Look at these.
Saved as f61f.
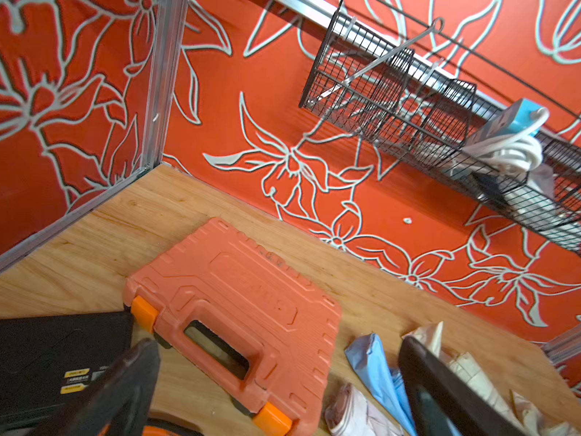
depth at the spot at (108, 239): 14.4 inches
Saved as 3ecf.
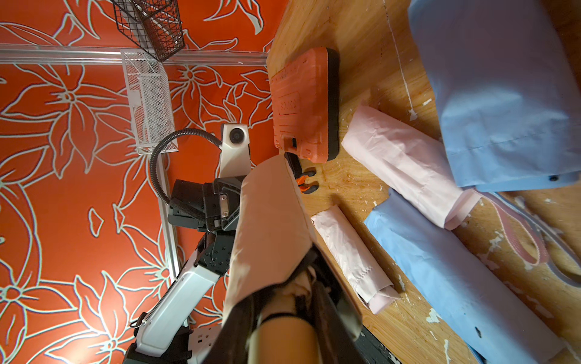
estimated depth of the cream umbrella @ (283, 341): 2.5 inches
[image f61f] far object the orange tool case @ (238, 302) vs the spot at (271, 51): The spot at (271, 51)
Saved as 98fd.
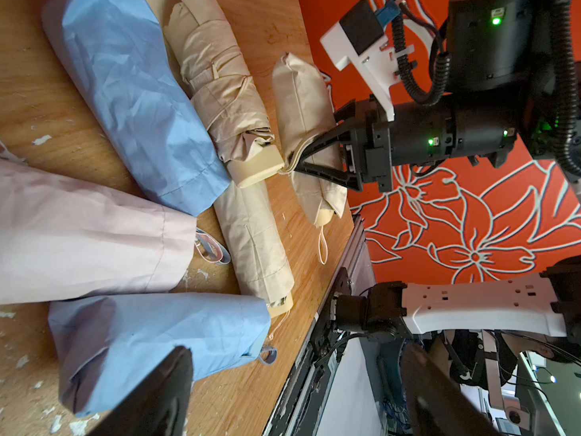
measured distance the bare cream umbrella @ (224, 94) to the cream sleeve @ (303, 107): 3.1 inches
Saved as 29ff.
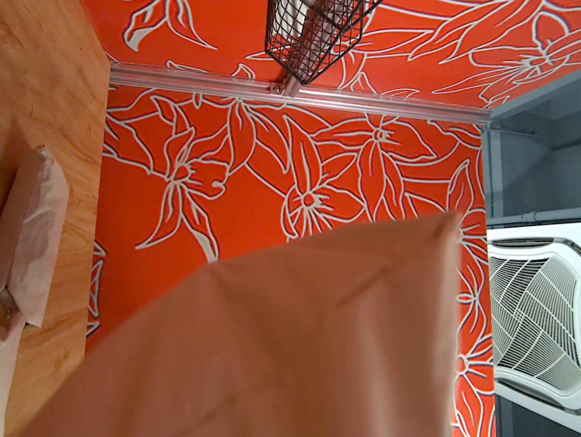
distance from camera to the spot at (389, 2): 22.4 inches
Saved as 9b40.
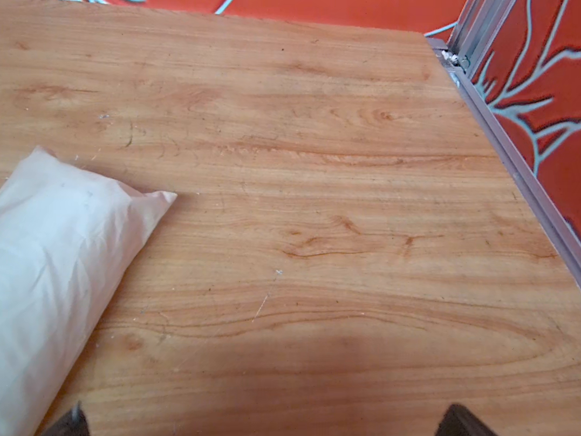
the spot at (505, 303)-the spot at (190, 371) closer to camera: The spot at (190, 371)
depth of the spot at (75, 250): 6.0 inches
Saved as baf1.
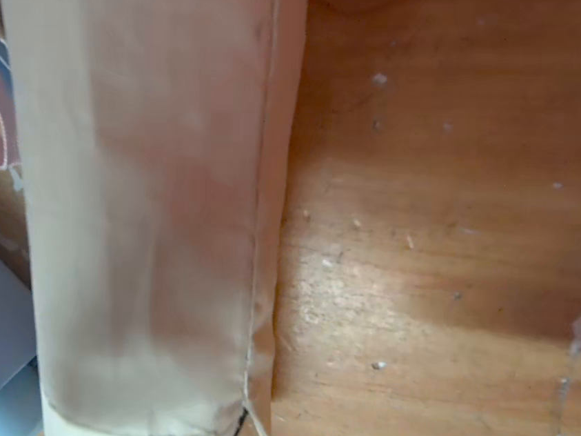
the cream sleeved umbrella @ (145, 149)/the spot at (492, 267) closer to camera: The cream sleeved umbrella @ (145, 149)
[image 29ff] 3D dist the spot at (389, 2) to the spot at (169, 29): 15.2 inches
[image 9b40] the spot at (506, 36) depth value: 16.2 inches
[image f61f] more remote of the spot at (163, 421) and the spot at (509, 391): The spot at (509, 391)
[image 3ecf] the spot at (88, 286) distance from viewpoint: 24.9 inches
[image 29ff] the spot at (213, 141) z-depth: 31.5 inches
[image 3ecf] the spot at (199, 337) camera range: 16.2 inches
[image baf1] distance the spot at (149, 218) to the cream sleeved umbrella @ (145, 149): 0.5 inches
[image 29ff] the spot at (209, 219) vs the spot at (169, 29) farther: The spot at (209, 219)
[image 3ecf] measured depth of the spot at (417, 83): 9.3 inches
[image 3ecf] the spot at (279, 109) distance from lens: 21.4 inches
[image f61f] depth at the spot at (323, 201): 23.6 inches
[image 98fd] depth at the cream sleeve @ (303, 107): 10.2 inches
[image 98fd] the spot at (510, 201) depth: 23.7 inches
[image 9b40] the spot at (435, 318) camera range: 8.1 inches
